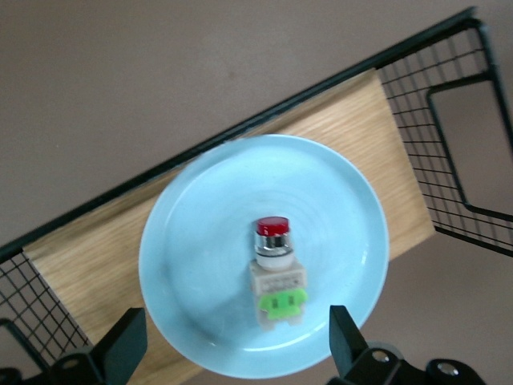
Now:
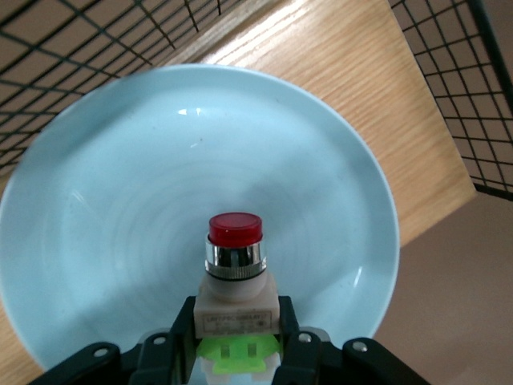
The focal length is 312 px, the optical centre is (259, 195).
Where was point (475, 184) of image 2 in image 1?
[435, 226]
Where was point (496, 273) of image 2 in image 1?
[447, 306]
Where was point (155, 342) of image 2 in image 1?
on the gripper
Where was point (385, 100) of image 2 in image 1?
[385, 167]
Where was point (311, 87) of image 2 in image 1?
[342, 153]
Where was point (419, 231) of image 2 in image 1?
[398, 253]
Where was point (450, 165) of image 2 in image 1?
[420, 212]
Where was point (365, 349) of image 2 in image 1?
on the gripper
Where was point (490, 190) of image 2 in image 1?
[443, 230]
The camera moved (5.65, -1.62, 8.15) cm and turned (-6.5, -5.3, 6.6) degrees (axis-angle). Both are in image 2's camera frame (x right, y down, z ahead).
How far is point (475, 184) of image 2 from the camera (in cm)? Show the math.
In image 1: (435, 226)
Lens distortion: small
Without the rotation = (435, 226) rotated by (6.5, 5.3, -6.6) degrees = (475, 168)
Shift in y = 168 − 184 = -16 px
Pixels from centre = 168 − 195 = -27 px
Depth = (focal length × move down − pixels from centre × move ahead) ÷ shift = (312 × (-1.62) − (-27) × 8.15) ÷ (-16) = (-505.44 − (-220.05)) ÷ (-16) = -285.39 ÷ (-16) = 17.8 cm
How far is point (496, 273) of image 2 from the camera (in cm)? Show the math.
In image 1: (447, 306)
Lens distortion: small
Without the rotation = (447, 306) rotated by (6.5, 5.3, -6.6) degrees = (492, 249)
Shift in y = 249 − 273 = -24 px
Pixels from centre = 249 − 195 = 54 px
Depth = (focal length × move down − pixels from centre × move ahead) ÷ shift = (312 × (-1.62) − 54 × 8.15) ÷ (-24) = (-505.44 − 440.1) ÷ (-24) = -945.54 ÷ (-24) = 39.4 cm
